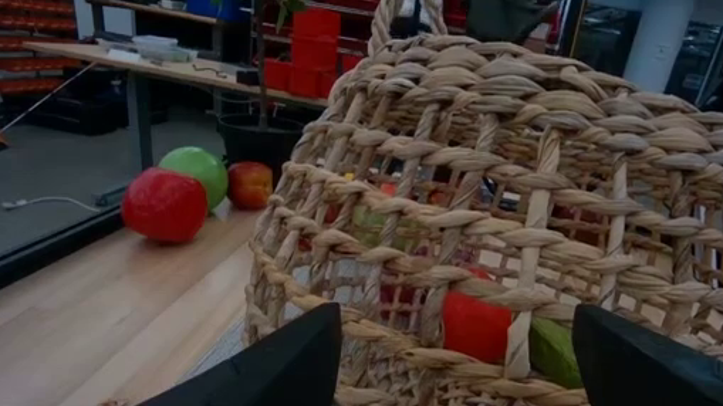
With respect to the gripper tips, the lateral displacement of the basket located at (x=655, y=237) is 69 mm to the right.
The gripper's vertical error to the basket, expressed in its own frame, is 5 mm up.
